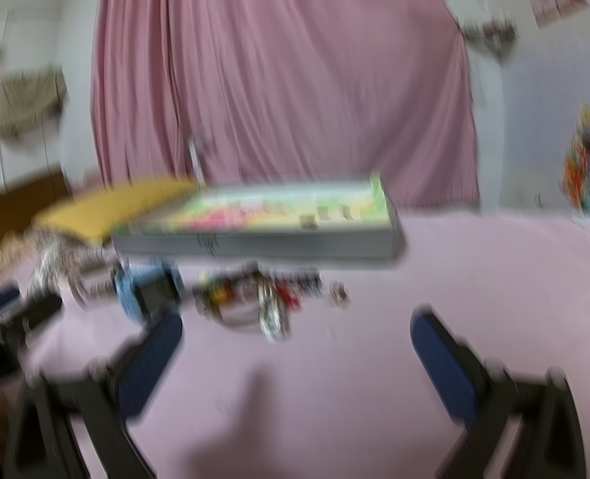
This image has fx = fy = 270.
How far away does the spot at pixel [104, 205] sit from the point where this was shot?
Approximately 23.7 inches.
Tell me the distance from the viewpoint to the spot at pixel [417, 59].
Approximately 39.6 inches.
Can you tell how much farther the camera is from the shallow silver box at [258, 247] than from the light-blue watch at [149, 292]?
Approximately 2.8 inches.
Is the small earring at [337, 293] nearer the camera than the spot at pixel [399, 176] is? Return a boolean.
True
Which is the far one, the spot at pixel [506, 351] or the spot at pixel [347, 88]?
The spot at pixel [347, 88].
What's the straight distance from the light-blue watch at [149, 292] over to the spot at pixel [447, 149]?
Approximately 55.6 inches.
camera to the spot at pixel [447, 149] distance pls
Approximately 45.8 inches.
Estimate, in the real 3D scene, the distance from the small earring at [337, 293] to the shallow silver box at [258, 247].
Approximately 3.6 inches.
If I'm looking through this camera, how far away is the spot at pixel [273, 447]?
Approximately 4.0 inches.
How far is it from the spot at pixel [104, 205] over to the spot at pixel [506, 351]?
Approximately 32.5 inches.
